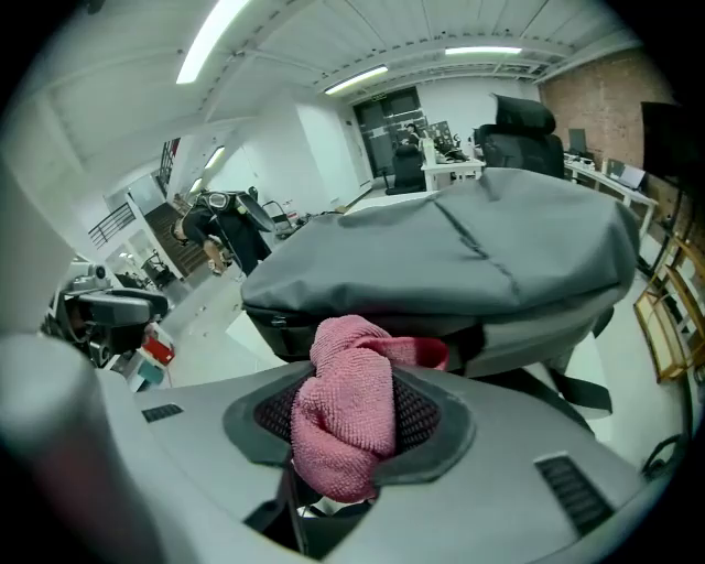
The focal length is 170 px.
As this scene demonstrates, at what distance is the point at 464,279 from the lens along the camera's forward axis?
0.088 meters

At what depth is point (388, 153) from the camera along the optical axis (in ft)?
13.519

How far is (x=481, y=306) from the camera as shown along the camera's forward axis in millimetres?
78

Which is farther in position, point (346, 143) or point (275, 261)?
point (346, 143)

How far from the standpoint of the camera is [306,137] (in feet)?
8.164

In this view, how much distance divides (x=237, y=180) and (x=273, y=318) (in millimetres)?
5621

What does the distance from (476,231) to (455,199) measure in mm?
133

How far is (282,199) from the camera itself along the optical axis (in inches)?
144.45

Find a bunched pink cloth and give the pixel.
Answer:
(350,413)

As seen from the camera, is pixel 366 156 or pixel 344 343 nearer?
pixel 344 343

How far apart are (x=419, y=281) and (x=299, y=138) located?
12.355 feet

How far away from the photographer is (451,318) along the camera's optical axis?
0.092 metres

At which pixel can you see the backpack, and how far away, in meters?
(462, 260), 0.105 meters

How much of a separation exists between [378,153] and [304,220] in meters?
3.213

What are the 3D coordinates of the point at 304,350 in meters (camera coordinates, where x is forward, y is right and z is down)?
(0.143, -0.041, 0.066)

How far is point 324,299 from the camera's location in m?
0.117

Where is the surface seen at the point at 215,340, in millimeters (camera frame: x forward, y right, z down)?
(1483, -1475, 684)

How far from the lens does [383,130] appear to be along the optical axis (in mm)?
3753
